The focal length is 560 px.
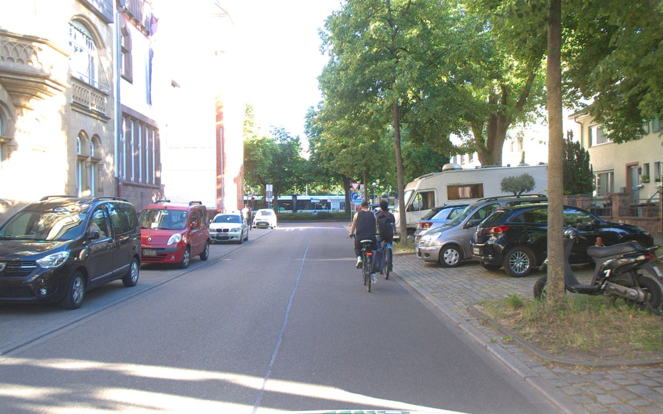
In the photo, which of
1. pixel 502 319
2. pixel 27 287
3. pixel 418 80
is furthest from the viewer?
pixel 418 80

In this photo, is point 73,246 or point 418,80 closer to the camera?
point 73,246

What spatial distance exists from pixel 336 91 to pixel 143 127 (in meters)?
10.0

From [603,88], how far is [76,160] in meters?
15.5

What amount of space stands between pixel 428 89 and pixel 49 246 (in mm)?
12907

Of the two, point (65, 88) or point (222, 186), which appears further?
point (222, 186)

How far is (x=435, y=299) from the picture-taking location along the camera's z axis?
391 inches

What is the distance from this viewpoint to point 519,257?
38.9ft

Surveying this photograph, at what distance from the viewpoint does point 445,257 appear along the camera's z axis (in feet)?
47.0

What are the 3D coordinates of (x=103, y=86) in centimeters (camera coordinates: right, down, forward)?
(-833, -399, 1985)

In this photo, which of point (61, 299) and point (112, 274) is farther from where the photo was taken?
point (112, 274)

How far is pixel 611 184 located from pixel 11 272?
31.5m

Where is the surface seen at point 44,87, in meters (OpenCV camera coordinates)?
(-7.10, -2.70, 13.55)

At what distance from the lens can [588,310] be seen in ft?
22.9

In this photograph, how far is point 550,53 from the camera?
7.02 metres

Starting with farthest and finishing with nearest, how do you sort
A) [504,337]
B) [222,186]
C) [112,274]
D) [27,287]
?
1. [222,186]
2. [112,274]
3. [27,287]
4. [504,337]

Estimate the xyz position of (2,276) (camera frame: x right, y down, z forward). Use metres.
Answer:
(-5.05, 1.06, 8.42)

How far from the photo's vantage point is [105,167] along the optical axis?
774 inches

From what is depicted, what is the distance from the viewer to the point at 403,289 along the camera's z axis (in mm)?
11435

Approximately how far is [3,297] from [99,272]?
1635 mm

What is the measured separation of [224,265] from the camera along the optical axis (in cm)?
1731

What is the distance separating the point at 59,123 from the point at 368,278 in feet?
33.8

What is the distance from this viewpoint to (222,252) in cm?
2203
